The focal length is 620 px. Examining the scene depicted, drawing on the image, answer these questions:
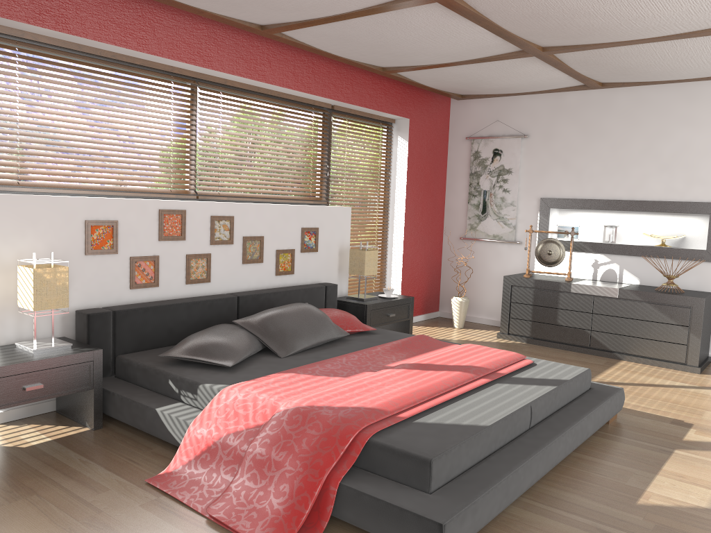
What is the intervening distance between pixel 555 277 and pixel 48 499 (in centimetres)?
479

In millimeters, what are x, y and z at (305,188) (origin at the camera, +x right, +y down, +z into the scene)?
(-437, -687, 5416)

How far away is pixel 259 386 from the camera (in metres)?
2.94

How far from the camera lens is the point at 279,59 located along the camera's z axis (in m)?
4.70

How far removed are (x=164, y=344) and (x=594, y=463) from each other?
252cm

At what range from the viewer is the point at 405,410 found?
2705 mm

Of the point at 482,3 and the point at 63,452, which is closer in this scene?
the point at 63,452

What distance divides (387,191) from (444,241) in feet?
3.38

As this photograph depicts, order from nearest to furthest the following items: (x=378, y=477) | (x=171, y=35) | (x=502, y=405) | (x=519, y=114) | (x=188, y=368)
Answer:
1. (x=378, y=477)
2. (x=502, y=405)
3. (x=188, y=368)
4. (x=171, y=35)
5. (x=519, y=114)

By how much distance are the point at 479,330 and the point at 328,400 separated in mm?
3855

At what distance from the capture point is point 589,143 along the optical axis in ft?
19.3

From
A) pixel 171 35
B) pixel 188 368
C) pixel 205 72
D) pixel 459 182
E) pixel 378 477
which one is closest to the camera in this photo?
pixel 378 477

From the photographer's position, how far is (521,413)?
2865 millimetres

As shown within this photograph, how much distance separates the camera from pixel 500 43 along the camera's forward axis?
4237 millimetres

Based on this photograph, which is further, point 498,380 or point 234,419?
point 498,380

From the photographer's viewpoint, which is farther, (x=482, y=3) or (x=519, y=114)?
(x=519, y=114)

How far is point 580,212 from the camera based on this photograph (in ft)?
20.4

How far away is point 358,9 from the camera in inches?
143

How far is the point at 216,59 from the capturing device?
13.9ft

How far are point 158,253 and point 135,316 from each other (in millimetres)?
484

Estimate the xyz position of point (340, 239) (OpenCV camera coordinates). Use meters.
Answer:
(-0.13, -0.24, 5.33)

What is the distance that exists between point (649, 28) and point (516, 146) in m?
2.67

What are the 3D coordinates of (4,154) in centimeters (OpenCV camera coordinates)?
(-197, -63, 345)
